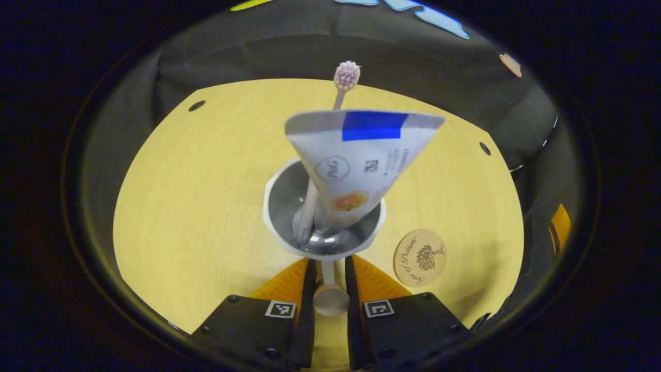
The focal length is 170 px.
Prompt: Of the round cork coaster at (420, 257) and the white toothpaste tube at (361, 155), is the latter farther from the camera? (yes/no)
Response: No

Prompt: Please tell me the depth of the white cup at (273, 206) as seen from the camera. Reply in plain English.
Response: The distance from the camera to the white cup at (273, 206) is 11.5 centimeters.

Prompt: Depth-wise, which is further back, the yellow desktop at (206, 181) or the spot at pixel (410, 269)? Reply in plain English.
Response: Comparing the spot at pixel (410, 269) and the yellow desktop at (206, 181), the more distant object is the yellow desktop at (206, 181).

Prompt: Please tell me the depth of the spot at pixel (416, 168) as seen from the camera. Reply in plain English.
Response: In this image, the depth of the spot at pixel (416, 168) is roughly 27.3 centimeters.

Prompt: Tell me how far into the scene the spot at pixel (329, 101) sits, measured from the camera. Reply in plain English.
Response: In this image, the depth of the spot at pixel (329, 101) is roughly 33.1 centimeters.

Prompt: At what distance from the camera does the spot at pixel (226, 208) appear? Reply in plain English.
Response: The scene depth at the spot at pixel (226, 208) is 21.0 centimeters.

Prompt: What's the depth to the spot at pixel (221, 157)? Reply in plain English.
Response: The scene depth at the spot at pixel (221, 157) is 24.5 centimeters.

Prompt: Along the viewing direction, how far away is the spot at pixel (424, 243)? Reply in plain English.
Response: The spot at pixel (424, 243) has a depth from the camera of 21.6 centimeters.

